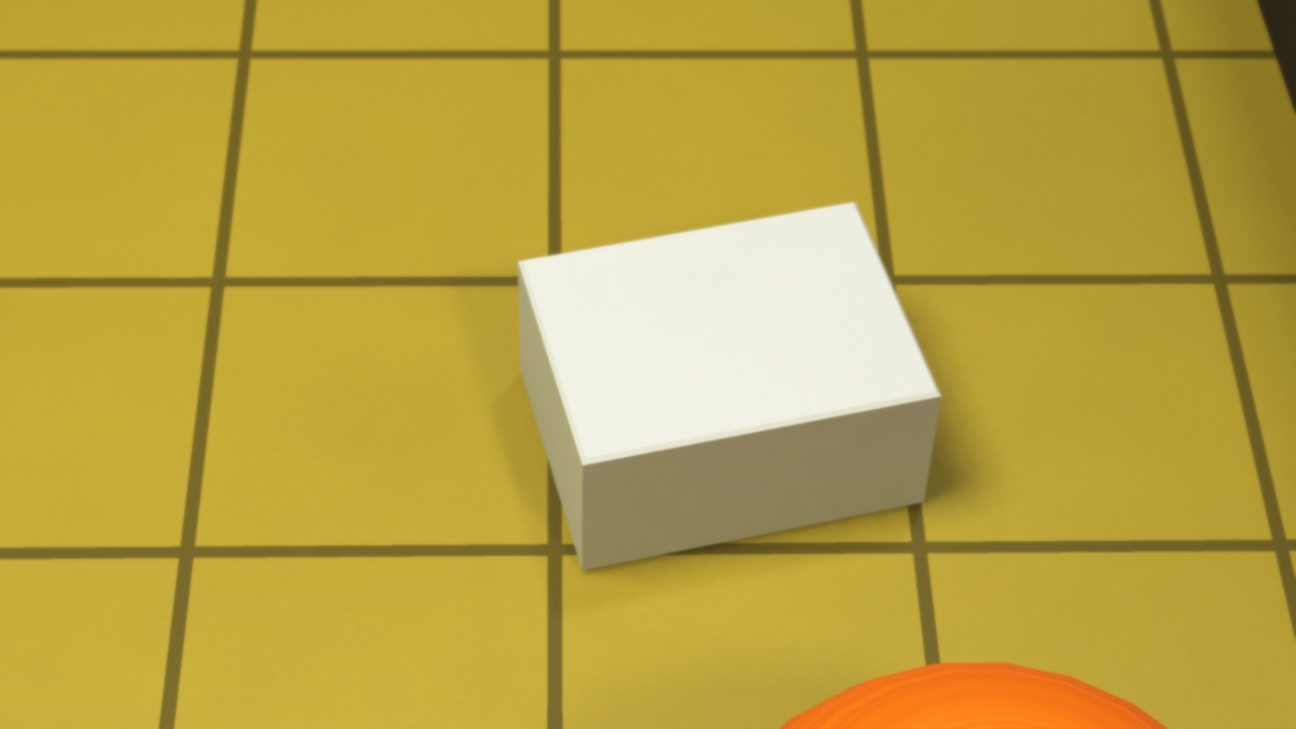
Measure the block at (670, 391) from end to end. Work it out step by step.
Actual size ≈ 5.2 cm
Opposite edges: (536, 418), (916, 342)
Apparent size = √((916 − 536)² + (418 − 342)²) = 388 px
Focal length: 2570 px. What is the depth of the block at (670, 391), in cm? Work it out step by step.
Depth = focal length × actual size / apparent size = 2570 × 5.2 / 388 = 34.4 cm
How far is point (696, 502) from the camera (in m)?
0.333
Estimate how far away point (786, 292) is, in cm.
34.0
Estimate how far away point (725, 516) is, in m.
0.337
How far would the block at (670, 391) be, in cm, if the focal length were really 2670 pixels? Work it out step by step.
Depth = focal length × actual size / apparent size = 2670 × 5.2 / 388 = 35.8 cm
